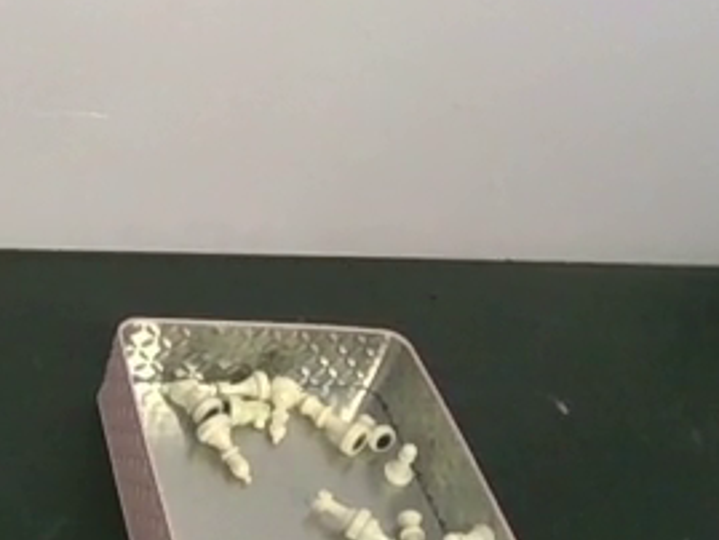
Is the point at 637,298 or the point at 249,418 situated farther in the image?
the point at 637,298

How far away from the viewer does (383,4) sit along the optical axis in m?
0.658

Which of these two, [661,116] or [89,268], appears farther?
[661,116]

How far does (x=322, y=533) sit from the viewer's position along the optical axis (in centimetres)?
52.3

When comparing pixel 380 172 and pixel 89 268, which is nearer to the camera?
pixel 89 268

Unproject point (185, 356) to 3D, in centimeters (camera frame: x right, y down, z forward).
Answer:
(-9.6, 4.8, 56.8)

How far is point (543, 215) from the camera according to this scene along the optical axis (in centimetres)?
84.1

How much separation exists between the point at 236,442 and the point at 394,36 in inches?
10.96

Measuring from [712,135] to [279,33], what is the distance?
15.25 inches

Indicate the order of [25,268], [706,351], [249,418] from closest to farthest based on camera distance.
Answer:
1. [249,418]
2. [25,268]
3. [706,351]

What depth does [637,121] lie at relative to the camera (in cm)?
81.8

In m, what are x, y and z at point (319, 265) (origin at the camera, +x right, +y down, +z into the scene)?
(-0.029, -0.002, 0.735)

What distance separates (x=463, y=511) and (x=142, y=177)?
29.0 centimetres

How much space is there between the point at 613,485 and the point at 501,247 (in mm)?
249

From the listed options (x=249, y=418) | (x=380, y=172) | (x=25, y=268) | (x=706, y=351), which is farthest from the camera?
(x=706, y=351)

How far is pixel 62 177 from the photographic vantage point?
0.634 m

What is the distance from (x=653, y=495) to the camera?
653 millimetres

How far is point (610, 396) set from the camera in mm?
724

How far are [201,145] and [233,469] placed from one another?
23.0cm

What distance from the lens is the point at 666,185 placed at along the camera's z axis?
879mm

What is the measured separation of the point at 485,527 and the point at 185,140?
0.301 metres

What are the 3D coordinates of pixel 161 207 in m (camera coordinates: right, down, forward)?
(-0.129, -0.041, 0.681)

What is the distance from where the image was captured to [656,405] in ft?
2.410
